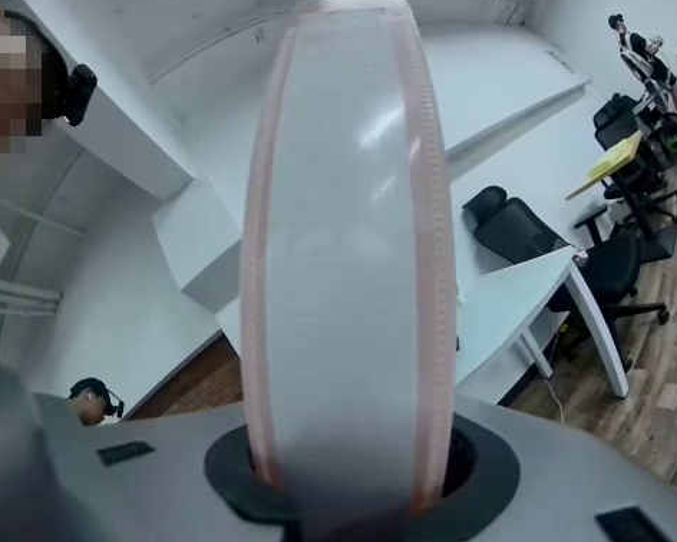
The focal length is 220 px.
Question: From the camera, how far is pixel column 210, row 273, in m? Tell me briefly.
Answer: The depth is 0.937 metres.

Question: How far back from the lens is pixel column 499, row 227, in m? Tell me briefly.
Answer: Roughly 1.073 metres.

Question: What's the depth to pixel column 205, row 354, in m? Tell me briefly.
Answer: Its depth is about 1.183 metres.

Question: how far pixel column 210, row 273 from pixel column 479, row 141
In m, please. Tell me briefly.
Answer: Best guess: 1.976 metres.

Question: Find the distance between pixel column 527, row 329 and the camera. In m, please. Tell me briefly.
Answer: Depth: 0.932 metres.

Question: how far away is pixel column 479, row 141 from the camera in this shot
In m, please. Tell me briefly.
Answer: Looks like 1.314 metres.

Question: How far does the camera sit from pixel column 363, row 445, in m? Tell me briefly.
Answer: Depth: 0.051 metres.

